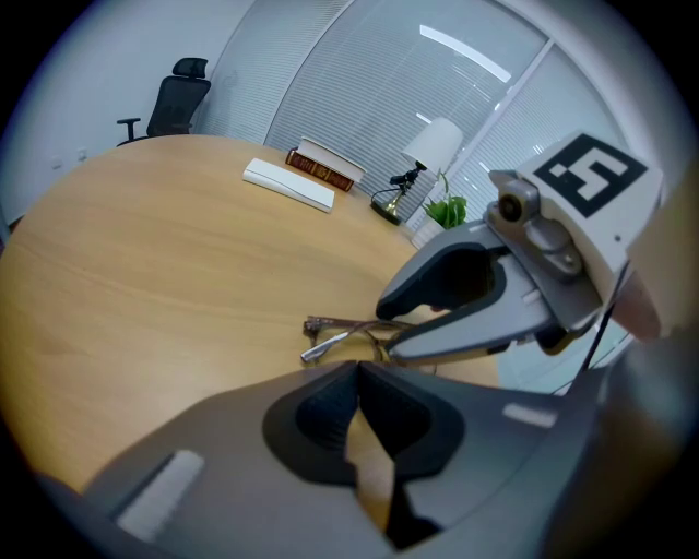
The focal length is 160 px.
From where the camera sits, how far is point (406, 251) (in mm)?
398

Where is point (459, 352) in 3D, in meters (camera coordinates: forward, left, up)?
(0.076, -0.058, -0.040)

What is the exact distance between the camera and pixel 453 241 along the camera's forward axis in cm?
11.7

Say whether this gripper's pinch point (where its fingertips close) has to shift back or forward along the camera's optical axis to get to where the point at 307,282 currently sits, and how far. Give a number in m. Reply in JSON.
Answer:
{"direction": "forward", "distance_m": 0.043}

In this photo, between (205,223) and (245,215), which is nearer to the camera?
(205,223)

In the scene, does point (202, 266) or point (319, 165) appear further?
point (319, 165)

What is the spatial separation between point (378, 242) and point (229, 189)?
10.78 inches

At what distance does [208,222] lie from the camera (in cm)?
13.1

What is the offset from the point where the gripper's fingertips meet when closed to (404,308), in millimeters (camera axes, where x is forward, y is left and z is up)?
(27, -37, 28)

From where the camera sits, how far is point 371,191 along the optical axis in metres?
0.83

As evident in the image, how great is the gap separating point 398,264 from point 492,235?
0.667 feet

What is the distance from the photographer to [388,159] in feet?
2.39

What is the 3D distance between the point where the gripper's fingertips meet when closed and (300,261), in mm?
111

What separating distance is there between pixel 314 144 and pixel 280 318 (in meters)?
0.49

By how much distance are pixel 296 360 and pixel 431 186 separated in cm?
93.0

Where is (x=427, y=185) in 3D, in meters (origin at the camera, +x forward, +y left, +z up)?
(0.729, -0.380, 0.477)

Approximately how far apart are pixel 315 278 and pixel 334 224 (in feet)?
0.49

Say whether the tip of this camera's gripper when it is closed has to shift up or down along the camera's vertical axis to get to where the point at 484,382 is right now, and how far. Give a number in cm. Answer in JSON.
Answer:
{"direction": "down", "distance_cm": 11.6}

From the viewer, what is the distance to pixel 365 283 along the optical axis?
203mm

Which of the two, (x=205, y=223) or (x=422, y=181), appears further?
(x=422, y=181)

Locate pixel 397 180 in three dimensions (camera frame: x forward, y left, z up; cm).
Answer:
(49.0, -14.7, 32.6)

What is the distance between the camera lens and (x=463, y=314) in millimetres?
84

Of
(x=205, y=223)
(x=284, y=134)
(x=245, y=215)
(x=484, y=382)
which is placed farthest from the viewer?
(x=284, y=134)

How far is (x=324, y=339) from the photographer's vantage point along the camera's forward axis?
0.400 ft

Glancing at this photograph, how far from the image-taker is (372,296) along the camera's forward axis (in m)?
0.19

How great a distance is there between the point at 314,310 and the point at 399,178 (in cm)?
53.9

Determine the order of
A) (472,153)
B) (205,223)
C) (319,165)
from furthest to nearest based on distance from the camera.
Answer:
(472,153) > (319,165) > (205,223)
